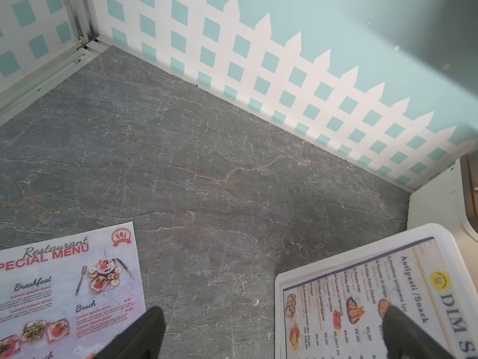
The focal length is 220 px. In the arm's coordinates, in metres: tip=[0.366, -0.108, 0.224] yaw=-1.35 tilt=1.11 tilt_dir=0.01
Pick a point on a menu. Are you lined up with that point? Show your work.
Menu: at (55, 295)
Where the gripper would land if lowered vertically: (199, 342)
Error right in the picture: about -0.153 m
Error up in the picture: about 0.037 m
Picture right, in the arm's axes = (cos(yaw), sin(yaw)) = (cos(-1.35), sin(-1.35)) = (0.219, -0.976)
Picture up, in the arm's axes = (-sin(yaw), cos(yaw)) = (0.976, 0.219)
Move = error right * picture right + error up * picture up = -0.153 * (0.219, -0.976) + 0.037 * (0.976, 0.219) = (0.003, 0.157) m
Goal = tip + move = (0.366, -0.108) + (0.003, 0.157) = (0.369, 0.049) m
Distance to move = sqrt(0.003^2 + 0.157^2) = 0.157 m
Lined up (within 0.02 m)? 0.157 >= 0.02, so no
